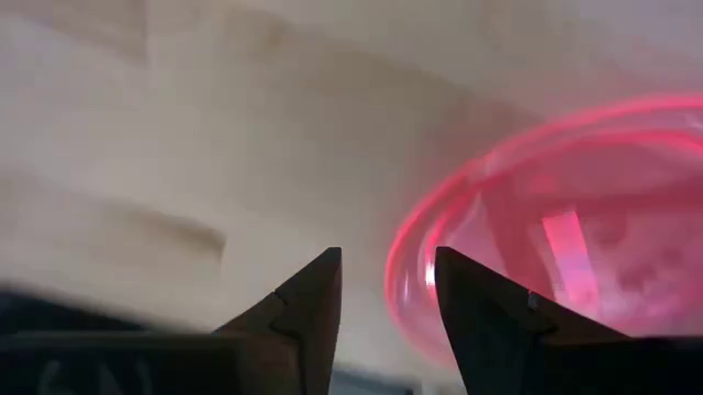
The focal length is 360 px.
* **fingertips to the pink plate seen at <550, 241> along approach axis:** 0.036 m
